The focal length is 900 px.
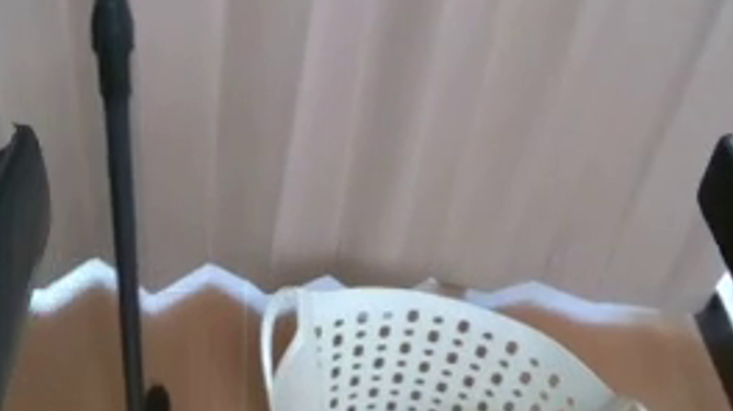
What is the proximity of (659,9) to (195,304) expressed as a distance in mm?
903

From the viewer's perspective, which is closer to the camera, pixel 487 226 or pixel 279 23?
pixel 279 23

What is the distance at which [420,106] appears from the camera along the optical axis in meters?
1.35

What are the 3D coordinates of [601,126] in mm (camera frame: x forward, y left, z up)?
(1397, -354, 120)

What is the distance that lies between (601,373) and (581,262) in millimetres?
204

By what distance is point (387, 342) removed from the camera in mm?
1294

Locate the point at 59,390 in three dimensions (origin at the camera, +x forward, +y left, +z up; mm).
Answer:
(1415, 502, -301)

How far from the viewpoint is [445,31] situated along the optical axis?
49.35 inches

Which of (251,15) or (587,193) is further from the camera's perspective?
(587,193)

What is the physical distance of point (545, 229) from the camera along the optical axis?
1571 mm

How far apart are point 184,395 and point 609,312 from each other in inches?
32.31

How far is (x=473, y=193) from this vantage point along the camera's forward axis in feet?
4.89

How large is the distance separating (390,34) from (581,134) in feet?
1.17

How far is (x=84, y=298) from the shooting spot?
1.56 m

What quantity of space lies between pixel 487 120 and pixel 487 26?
0.17 m

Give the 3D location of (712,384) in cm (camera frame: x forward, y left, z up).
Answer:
(166.1, -62.3, -32.7)

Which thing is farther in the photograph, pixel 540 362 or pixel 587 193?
pixel 587 193

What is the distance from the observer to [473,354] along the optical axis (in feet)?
4.22

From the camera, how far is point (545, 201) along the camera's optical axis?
1519mm

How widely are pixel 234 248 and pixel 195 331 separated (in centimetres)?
16.0

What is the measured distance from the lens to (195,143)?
1.39 metres
